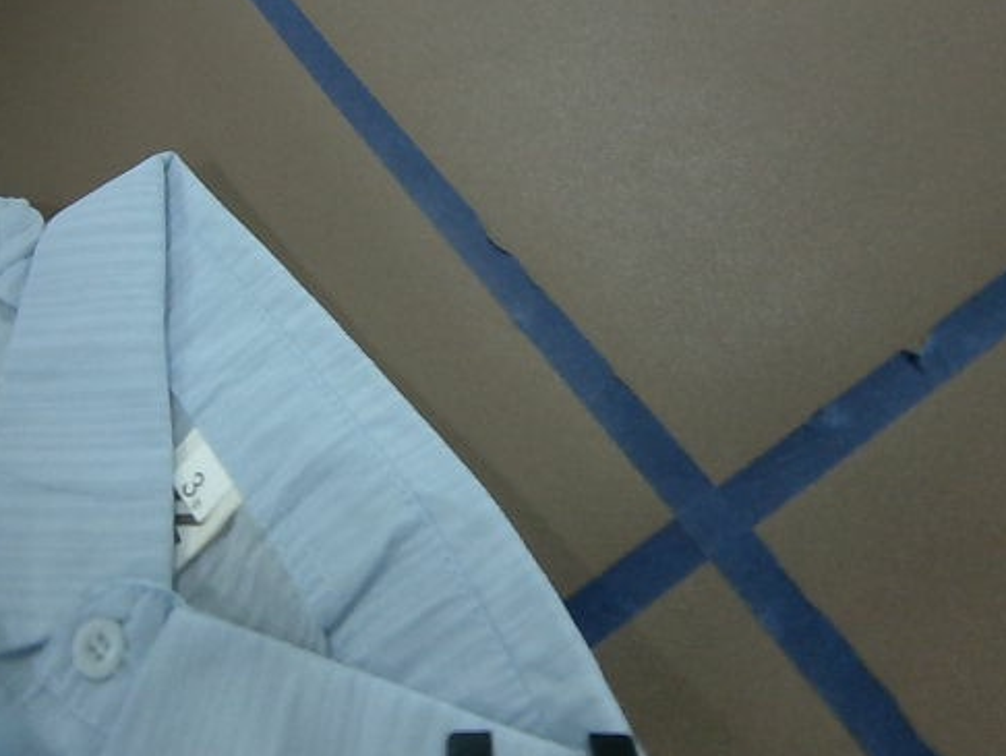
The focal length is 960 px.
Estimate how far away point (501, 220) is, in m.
0.233
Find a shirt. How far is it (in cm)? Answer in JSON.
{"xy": [5, 369], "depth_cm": 24.5}
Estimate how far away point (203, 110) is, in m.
0.284
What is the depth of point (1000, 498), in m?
0.168
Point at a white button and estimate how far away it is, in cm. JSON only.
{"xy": [102, 643], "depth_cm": 19.9}
